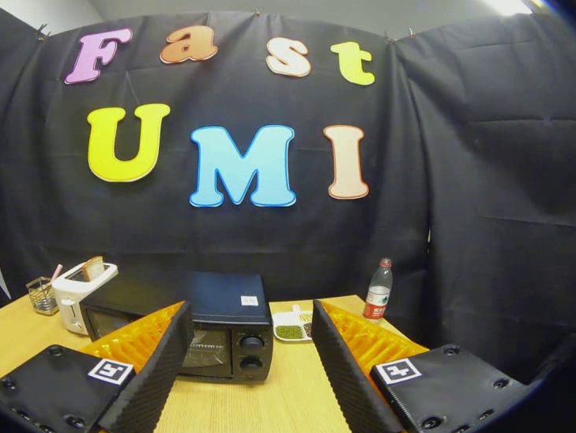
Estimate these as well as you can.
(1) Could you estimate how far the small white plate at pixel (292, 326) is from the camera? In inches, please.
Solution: I'd estimate 23.5in.
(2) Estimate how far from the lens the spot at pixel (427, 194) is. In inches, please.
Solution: Depth: 35.6in.
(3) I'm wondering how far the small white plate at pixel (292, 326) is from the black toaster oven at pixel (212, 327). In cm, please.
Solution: Roughly 30.5cm.
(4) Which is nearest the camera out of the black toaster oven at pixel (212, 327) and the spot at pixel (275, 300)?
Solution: That's the black toaster oven at pixel (212, 327).
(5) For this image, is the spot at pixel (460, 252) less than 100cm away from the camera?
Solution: Yes.
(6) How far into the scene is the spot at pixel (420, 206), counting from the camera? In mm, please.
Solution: I'd say 920mm.
